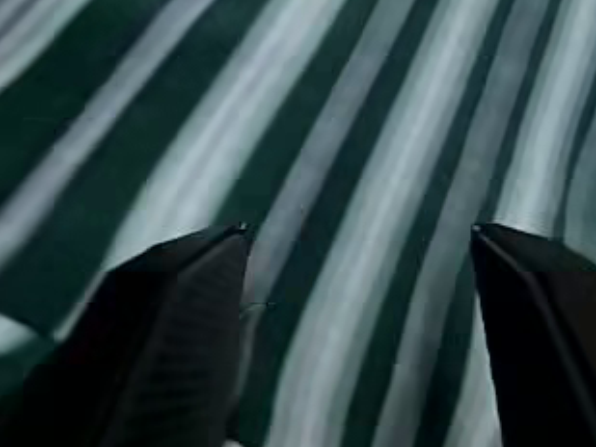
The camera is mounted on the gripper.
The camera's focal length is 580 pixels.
depth reading for the striped cloth at pixel (382, 72)	151 millimeters
the spot at (575, 380) compared to the spot at (95, 199), nearer	The spot at (575, 380)
closer to viewer the spot at (162, 155) vs the spot at (149, 347)	The spot at (149, 347)
lens-to-spot at (216, 99) distance	134 millimeters
